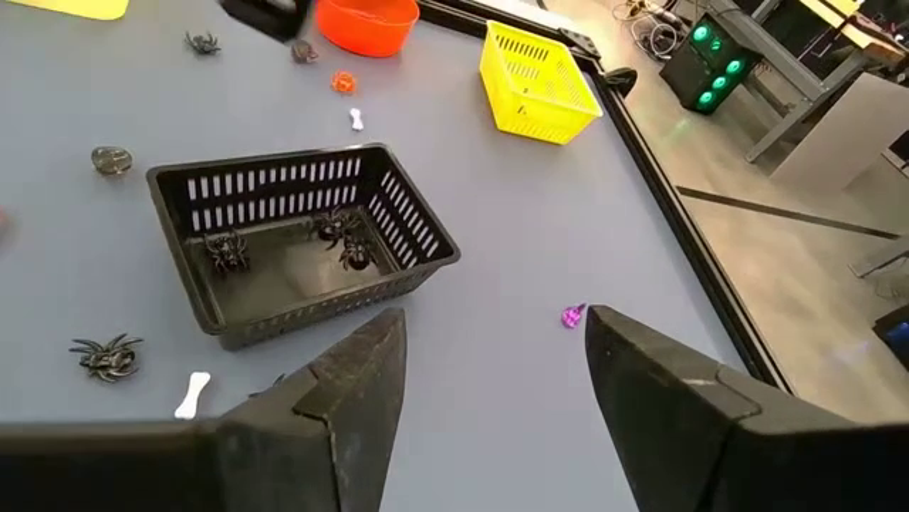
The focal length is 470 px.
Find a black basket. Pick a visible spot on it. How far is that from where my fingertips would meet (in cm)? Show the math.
Where the fingertips would meet: pixel (495, 333), depth ≈ 10.9 cm
Black basket: pixel (290, 233), depth ≈ 32.6 cm
Forward = object depth - fingertip depth = 32.6 - 10.9 = 21.7 cm
Right of the fingertips ≈ -12.3 cm
Down from the fingertips ≈ -3.3 cm
Total distance = sqrt(forward^2 + right^2 + down^2) = sqrt(21.7^2 + (-12.3)^2 + (-3.3)^2) = 25.2 cm
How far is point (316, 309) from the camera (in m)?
0.262
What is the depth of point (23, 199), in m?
0.273
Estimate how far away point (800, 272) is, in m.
2.318
